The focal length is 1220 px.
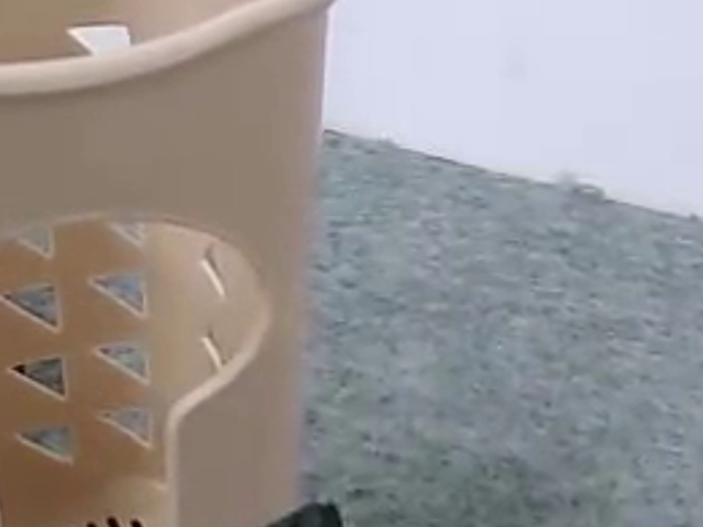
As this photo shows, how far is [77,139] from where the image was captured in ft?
0.456

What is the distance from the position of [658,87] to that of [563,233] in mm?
69

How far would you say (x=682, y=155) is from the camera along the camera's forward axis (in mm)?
461

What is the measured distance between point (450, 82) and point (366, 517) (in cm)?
23.1

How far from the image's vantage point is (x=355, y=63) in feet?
1.644

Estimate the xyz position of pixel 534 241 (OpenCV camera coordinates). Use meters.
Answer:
(0.064, -0.008, 0.428)

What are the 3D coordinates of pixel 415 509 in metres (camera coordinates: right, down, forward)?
(0.016, 0.062, 0.307)

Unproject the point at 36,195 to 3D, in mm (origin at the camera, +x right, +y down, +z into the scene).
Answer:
(-36, -8, 142)

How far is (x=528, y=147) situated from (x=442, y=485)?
0.204 m

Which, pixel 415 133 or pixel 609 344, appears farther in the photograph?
pixel 415 133

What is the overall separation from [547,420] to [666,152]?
16.1cm

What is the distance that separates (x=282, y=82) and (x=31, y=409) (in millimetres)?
166

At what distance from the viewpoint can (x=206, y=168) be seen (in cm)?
15.1

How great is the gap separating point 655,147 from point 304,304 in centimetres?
31.6

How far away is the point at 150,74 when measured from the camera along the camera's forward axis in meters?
0.139

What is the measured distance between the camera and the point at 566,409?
0.347 meters

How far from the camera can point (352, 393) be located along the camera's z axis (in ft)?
1.132

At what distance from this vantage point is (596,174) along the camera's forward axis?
1.569 ft

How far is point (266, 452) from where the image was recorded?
0.604 feet
